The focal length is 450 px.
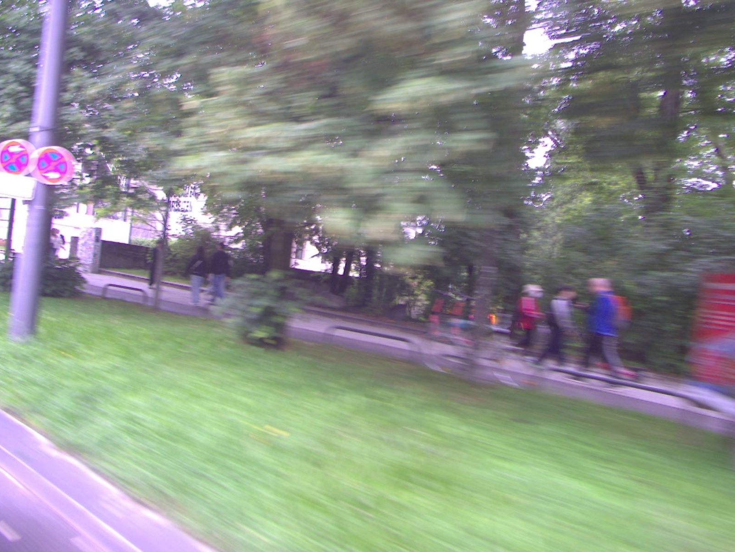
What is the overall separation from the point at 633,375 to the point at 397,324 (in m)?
6.10

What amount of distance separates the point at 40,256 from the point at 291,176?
3.90 meters

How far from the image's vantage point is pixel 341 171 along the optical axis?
3299 millimetres

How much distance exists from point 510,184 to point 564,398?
136 inches

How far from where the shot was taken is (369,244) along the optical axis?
332 centimetres

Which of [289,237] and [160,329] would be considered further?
[160,329]

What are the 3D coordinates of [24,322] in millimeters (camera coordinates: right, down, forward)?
(-3980, 523, 5291)

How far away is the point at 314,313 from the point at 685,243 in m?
9.89

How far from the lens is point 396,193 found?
3107 millimetres

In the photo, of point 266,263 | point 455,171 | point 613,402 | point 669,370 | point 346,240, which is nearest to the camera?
point 346,240

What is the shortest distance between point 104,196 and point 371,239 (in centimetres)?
714

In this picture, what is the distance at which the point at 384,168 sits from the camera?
144 inches

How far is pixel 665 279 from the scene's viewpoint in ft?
34.1

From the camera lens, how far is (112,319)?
26.8ft

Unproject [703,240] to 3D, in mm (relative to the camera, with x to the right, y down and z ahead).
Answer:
(7910, -795, 10613)

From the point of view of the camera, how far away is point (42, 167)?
5.32m

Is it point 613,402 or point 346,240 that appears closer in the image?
point 346,240

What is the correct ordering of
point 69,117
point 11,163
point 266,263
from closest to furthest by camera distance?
1. point 11,163
2. point 69,117
3. point 266,263

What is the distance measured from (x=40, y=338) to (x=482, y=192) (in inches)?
215

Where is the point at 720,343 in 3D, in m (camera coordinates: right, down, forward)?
(3.34, 0.62, 4.24)

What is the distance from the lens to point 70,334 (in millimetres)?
6274

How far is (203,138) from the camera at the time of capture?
4.68 meters
